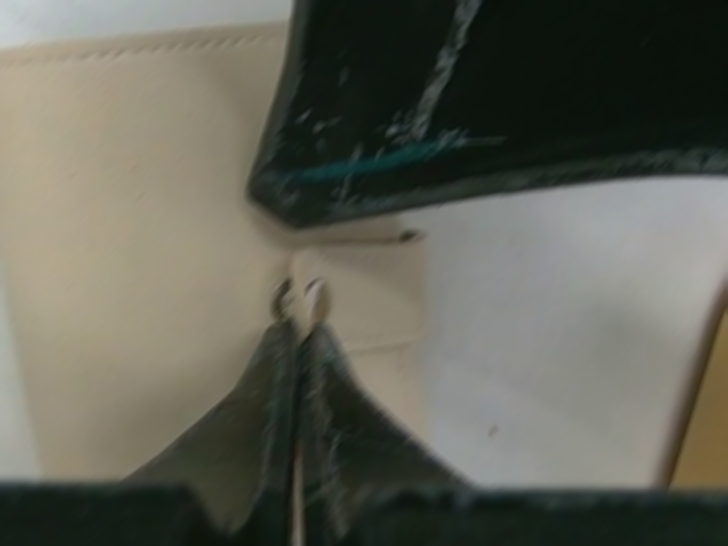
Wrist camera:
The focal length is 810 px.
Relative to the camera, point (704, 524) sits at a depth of 0.034 m.
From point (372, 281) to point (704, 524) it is 0.128 m.
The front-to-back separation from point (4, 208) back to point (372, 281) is 0.026 m.
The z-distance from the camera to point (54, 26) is 0.142 m.
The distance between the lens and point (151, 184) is 0.141 m.
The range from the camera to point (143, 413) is 0.150 m.
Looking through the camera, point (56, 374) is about 0.143 m away.
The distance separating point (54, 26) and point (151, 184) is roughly 0.035 m.
